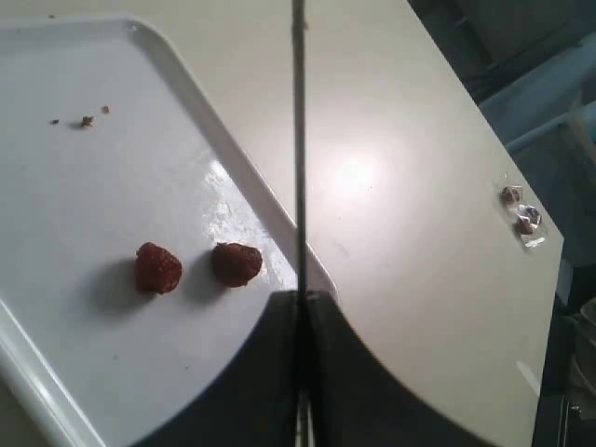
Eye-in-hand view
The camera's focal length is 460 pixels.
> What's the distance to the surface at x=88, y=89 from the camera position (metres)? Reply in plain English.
The range from the camera to the surface at x=88, y=89 is 0.274 metres.
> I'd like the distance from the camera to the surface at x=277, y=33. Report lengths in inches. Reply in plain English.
The z-distance from the camera to the surface at x=277, y=33 is 17.8 inches.
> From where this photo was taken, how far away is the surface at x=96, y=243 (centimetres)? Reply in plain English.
The surface at x=96, y=243 sits 23.7 centimetres from the camera.
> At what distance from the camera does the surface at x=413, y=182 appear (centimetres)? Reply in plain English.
From the lens, the surface at x=413, y=182 is about 50.7 centimetres away.
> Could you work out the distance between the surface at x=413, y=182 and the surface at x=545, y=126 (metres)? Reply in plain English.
The Euclidean distance from the surface at x=413, y=182 to the surface at x=545, y=126 measures 1.484 metres.
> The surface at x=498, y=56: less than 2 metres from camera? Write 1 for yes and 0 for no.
0
